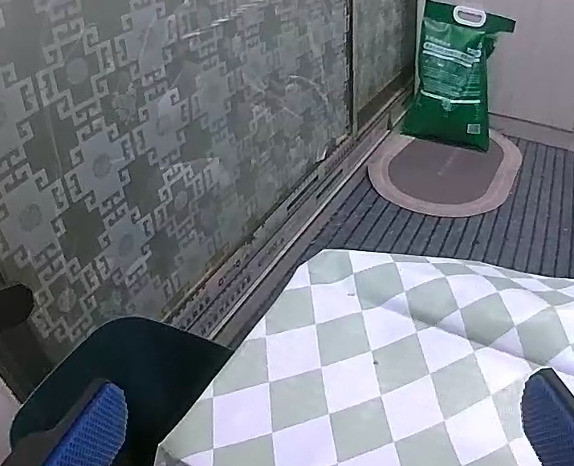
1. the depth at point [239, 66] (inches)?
29
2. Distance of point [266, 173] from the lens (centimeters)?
89
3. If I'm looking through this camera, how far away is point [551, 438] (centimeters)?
9
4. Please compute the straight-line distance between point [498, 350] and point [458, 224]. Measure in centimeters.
87
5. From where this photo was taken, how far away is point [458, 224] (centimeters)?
108
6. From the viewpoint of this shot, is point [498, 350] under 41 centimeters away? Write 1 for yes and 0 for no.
1
